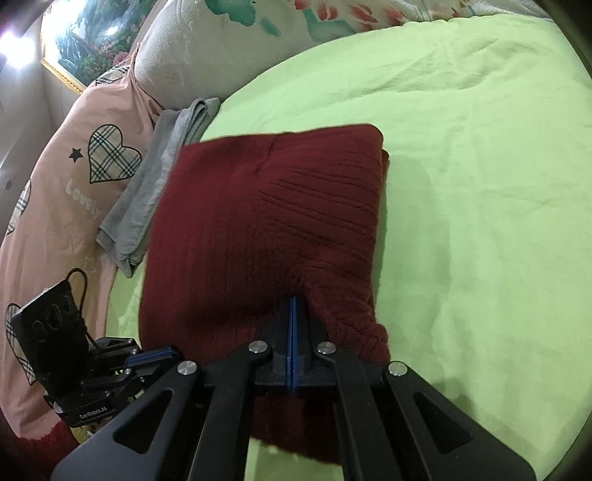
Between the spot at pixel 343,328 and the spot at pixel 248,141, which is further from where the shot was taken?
The spot at pixel 248,141 is further.

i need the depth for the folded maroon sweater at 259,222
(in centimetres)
Maybe 13.4 cm.

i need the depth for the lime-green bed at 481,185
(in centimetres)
It's 11.3 cm away.

